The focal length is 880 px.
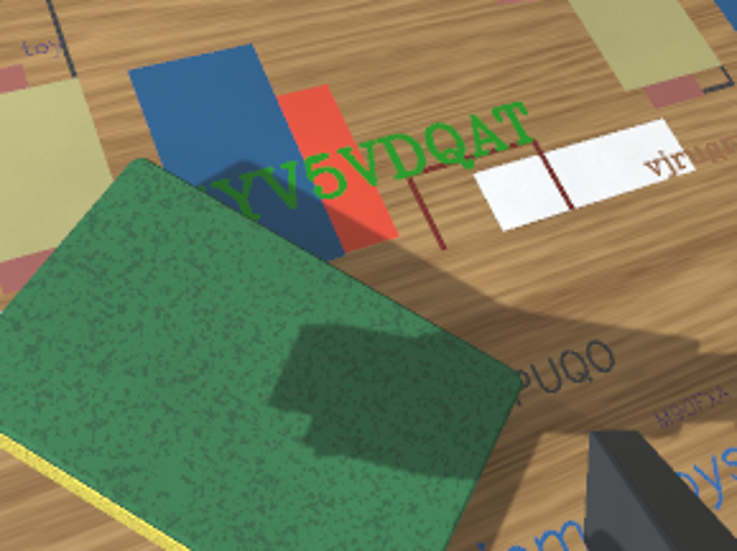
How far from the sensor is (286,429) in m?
0.20

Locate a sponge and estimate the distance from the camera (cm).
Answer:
(243,409), 20.3 cm

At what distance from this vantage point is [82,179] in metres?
0.26

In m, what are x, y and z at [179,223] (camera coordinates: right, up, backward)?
(-0.047, 0.013, -0.220)

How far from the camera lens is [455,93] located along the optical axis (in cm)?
29.3

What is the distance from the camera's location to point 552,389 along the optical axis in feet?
0.83

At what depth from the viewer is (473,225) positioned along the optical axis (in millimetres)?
272

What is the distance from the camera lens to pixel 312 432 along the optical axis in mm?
204

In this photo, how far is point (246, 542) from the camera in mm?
191

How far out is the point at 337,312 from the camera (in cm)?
21.7

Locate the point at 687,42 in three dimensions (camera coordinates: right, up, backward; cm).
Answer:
(11.7, 8.6, -32.1)
